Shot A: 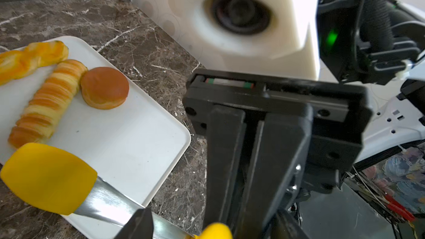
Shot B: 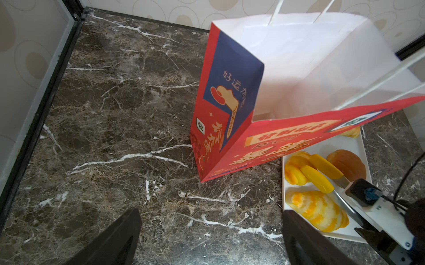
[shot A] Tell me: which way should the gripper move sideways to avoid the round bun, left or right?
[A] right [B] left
A

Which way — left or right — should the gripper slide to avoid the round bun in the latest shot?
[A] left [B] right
A

